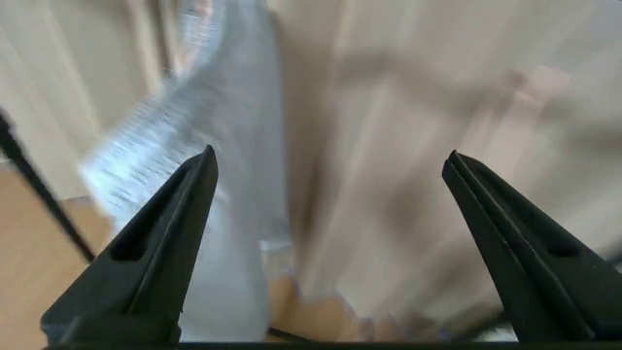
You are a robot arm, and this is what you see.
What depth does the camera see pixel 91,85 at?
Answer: 25.1 in
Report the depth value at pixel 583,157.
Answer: 20.8 in
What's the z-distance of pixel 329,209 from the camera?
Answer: 30.9 in
